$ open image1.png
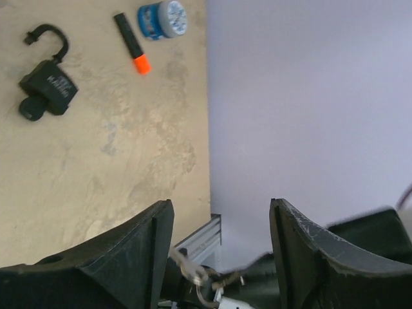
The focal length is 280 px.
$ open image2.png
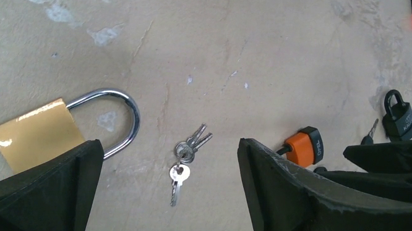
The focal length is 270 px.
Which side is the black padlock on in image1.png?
left
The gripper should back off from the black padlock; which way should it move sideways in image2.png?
left
